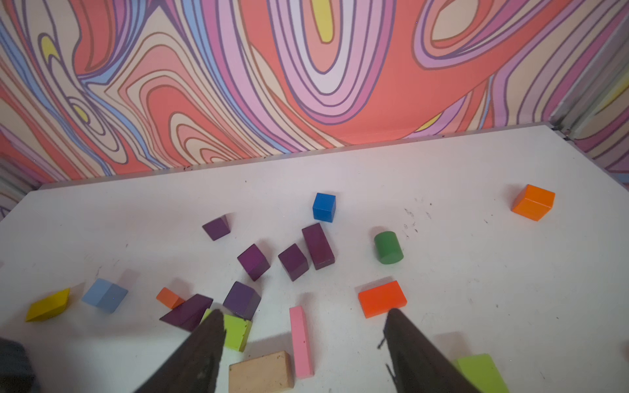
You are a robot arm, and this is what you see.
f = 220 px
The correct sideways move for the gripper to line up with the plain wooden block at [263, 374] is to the left.
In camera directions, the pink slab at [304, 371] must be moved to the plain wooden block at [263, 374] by 4.2 centimetres to the left, 0.4 centimetres down and 0.2 centimetres forward.
